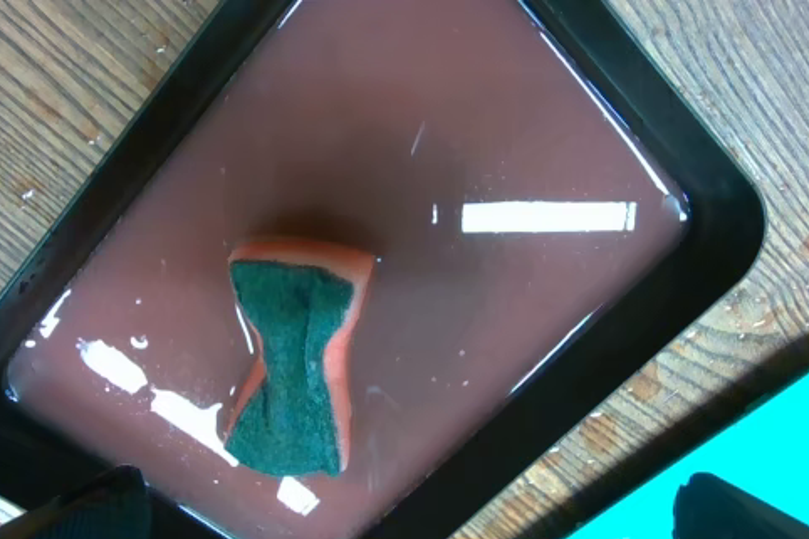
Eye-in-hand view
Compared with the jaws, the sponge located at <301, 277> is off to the left.
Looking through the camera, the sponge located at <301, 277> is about 0.193m away.
